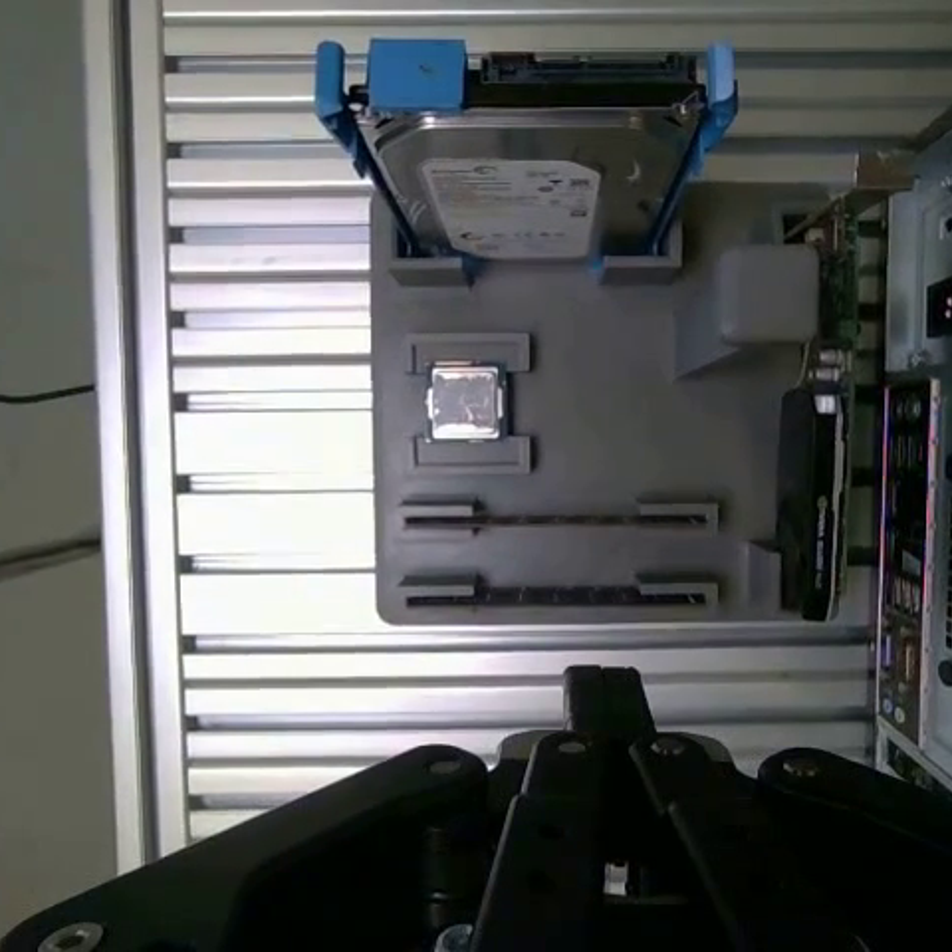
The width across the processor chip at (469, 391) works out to 3.5 centimeters.
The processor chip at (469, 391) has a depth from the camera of 35.4 centimeters.
